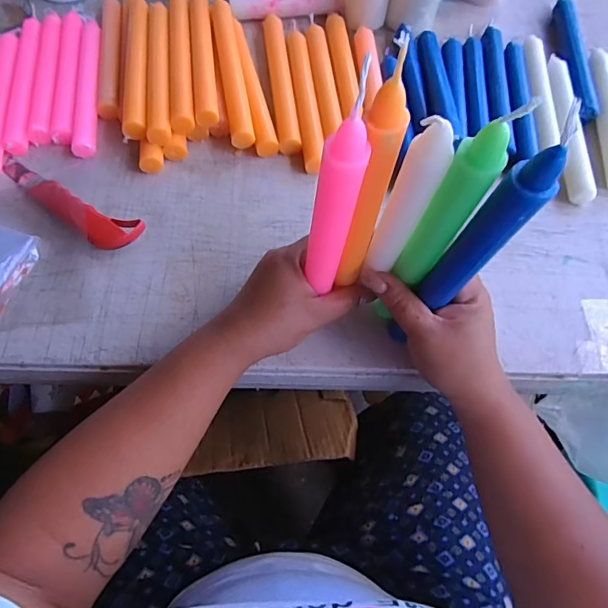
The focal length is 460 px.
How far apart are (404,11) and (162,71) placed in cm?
30.0

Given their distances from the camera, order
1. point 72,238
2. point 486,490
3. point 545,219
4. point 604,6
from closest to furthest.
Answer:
point 486,490 < point 72,238 < point 545,219 < point 604,6

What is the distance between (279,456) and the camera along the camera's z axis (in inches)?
21.14

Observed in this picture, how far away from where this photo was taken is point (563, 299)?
413 mm

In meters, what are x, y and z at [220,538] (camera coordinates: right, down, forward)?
(-0.087, 0.240, 0.477)

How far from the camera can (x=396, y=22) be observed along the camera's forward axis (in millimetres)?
554

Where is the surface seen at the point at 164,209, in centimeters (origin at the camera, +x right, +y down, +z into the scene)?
(-13.5, -9.1, 42.9)

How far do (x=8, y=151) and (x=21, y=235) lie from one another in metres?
0.108

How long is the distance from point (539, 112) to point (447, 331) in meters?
0.316

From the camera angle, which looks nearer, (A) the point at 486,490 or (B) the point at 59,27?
(A) the point at 486,490

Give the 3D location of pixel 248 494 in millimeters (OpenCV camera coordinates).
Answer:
(-124, 413, 1013)

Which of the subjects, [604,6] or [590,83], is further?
[604,6]

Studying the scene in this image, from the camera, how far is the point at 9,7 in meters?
0.519

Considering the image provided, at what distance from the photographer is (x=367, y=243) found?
31.9cm

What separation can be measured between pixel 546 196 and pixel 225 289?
256 millimetres

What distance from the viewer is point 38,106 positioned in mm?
455

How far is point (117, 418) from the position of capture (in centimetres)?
29.9

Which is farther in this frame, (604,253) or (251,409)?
(251,409)

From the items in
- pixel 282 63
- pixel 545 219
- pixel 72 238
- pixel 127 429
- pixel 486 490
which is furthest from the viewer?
pixel 282 63

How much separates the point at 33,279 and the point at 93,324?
0.245ft

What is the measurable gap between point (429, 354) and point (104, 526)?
236 mm

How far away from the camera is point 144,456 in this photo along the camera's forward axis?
0.977 ft

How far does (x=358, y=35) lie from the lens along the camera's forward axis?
53.5 centimetres
